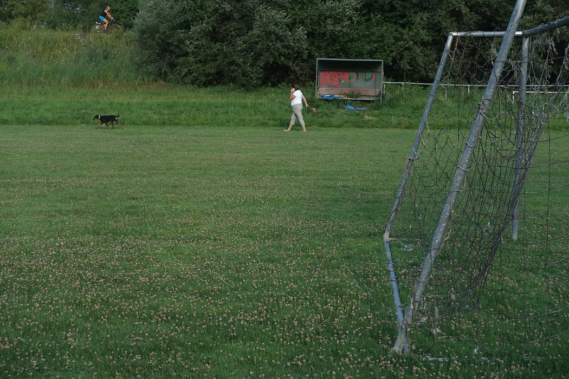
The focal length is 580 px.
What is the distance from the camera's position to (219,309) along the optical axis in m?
4.76

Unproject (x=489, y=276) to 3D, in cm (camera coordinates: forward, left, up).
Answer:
(578, -206, -87)

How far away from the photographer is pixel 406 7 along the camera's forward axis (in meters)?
38.9

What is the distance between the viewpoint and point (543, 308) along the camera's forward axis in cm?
488

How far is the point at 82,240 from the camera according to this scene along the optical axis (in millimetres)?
6852

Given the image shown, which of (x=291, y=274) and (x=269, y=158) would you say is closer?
(x=291, y=274)

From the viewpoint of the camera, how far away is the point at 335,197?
32.4 ft

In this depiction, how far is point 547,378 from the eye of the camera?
364 cm

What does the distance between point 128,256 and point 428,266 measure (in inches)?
135

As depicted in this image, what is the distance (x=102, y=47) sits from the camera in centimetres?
3784

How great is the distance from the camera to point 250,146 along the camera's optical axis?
57.0 feet

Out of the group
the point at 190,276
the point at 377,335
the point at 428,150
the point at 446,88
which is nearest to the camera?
the point at 377,335

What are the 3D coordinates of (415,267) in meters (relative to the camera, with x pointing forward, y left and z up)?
(6.04, -1.37, -0.82)

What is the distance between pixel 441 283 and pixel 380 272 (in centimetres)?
68

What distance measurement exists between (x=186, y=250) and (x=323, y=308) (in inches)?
88.3

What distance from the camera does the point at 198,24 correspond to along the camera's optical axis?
35.5 meters

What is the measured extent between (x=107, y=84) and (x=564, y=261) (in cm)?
3006

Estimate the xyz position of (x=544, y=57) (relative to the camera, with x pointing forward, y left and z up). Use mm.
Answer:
(7211, -3253, 1659)

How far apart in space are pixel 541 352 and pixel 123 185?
27.1 ft

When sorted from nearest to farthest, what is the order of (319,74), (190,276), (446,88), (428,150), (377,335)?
(377,335) → (190,276) → (446,88) → (428,150) → (319,74)

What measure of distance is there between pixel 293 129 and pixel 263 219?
1650 cm

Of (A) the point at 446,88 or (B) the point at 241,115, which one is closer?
(A) the point at 446,88

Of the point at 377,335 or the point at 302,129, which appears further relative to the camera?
the point at 302,129
